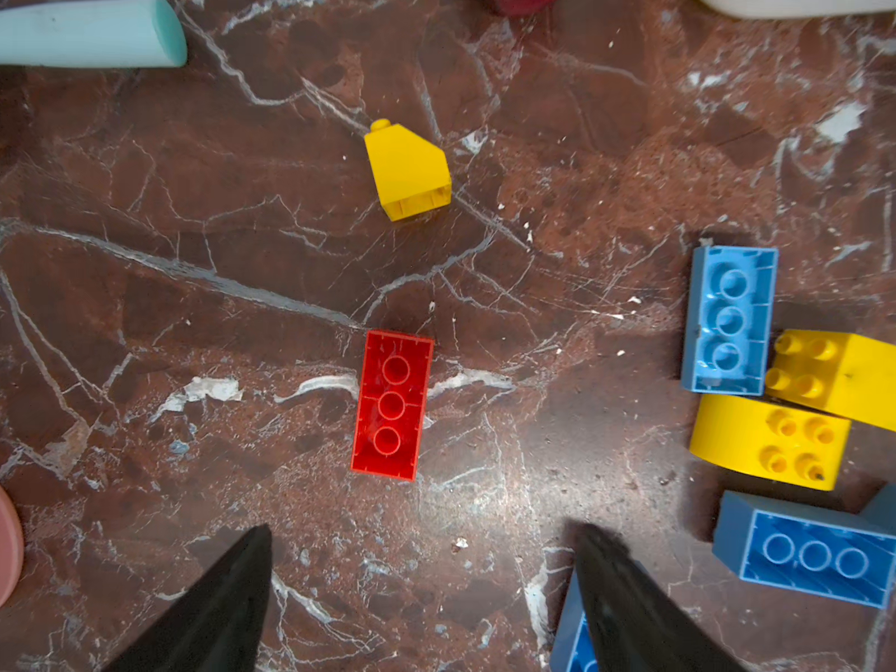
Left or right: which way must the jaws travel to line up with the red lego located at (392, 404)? Left.
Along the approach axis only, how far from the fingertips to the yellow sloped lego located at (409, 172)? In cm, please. 11.2 centimeters.
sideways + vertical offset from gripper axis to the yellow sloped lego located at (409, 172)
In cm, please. 0.4 centimeters left, then 7.3 centimeters up.
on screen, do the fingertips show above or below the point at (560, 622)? Above.
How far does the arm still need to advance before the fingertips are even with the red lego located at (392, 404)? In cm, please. 8.5 centimeters.
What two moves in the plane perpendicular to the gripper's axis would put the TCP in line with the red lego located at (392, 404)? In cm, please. 1.2 centimeters left, then 2.0 centimeters down.
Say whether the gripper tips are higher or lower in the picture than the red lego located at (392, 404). Lower.
